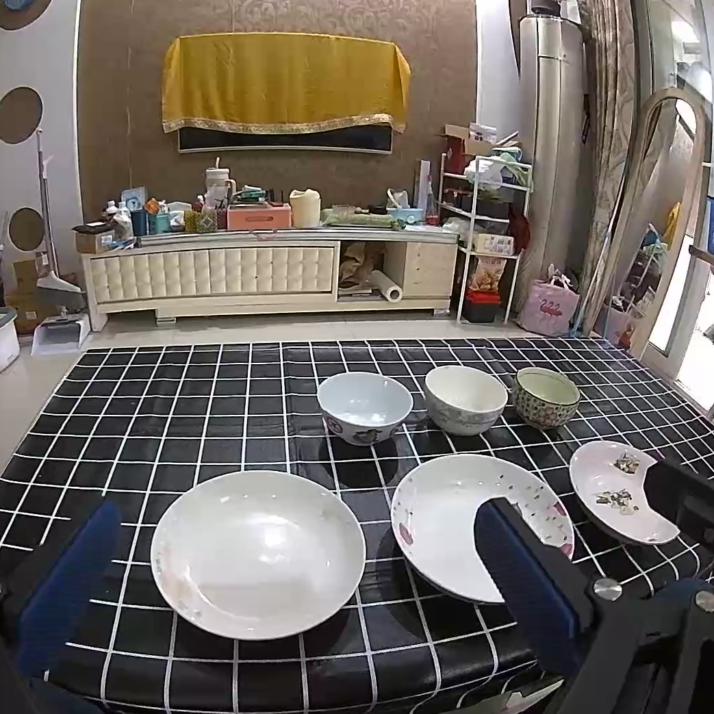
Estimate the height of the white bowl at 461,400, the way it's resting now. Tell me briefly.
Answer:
The white bowl at 461,400 rises 5.6 centimeters from the tabletop.
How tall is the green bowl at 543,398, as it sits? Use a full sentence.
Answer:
In this pose, the height of the green bowl at 543,398 is 5.7 centimeters.
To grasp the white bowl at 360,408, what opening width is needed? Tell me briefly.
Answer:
The white bowl at 360,408 has a width of 10.7 centimeters.
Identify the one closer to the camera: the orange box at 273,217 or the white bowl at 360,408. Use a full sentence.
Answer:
Of the orange box at 273,217 and the white bowl at 360,408, the shallower in depth is the white bowl.
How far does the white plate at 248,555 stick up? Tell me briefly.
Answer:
The white plate at 248,555 stands 2.6 centimeters high.
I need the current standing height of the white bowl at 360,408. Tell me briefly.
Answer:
The white bowl at 360,408 rises 5.2 centimeters from the tabletop.
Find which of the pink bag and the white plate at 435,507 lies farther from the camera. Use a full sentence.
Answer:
Ranking the pink bag and the white plate at 435,507 by depth, the farther comes out as the pink bag.
